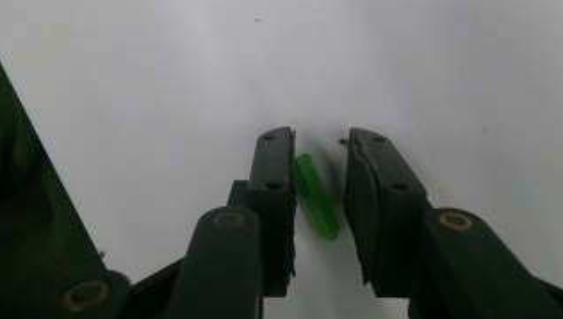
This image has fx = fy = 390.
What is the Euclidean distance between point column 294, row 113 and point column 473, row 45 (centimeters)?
I'd say 5 cm.
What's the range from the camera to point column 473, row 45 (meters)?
The camera is 0.10 m from point column 473, row 45.
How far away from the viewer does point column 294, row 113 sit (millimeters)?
Looks like 110 mm.
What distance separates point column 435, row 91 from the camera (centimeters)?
10 cm or so.
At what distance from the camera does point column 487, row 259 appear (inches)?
Roughly 2 in.
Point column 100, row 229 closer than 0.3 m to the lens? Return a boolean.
True
